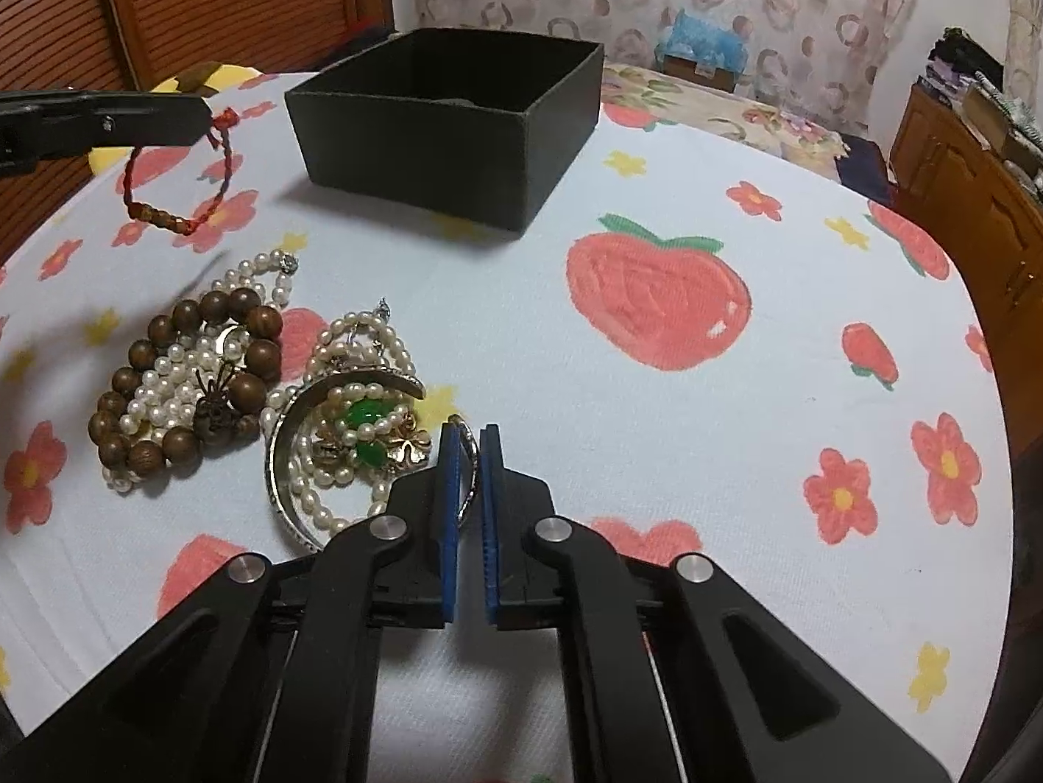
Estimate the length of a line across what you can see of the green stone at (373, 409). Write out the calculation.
Physical size ≈ 1.5 cm
Edges: (344, 419), (392, 403)
Apparent size = √((392 − 344)² + (419 − 403)²) = 51 px
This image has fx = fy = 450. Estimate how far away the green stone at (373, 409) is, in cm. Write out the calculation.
Depth = focal length × physical size ÷ apparent size = 450 × 1.5 ÷ 51 = 13.2 cm
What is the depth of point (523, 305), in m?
0.168
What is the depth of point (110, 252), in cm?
21.9
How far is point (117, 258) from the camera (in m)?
0.213
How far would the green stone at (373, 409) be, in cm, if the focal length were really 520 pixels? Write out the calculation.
Depth = focal length × physical size ÷ apparent size = 520 × 1.5 ÷ 51 = 15.3 cm
